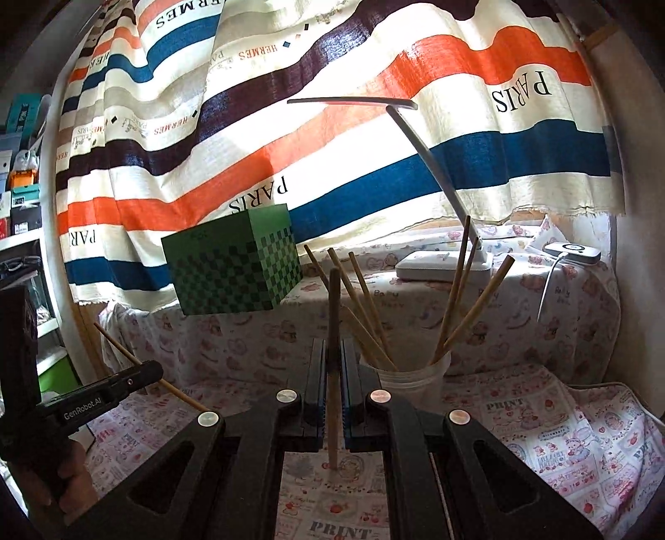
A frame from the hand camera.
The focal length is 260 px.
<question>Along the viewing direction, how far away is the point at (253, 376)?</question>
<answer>398 mm</answer>
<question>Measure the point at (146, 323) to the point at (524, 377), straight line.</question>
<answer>695 mm</answer>
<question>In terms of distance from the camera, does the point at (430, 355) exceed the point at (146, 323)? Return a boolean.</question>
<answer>false</answer>
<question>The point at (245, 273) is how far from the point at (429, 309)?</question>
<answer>240 mm</answer>
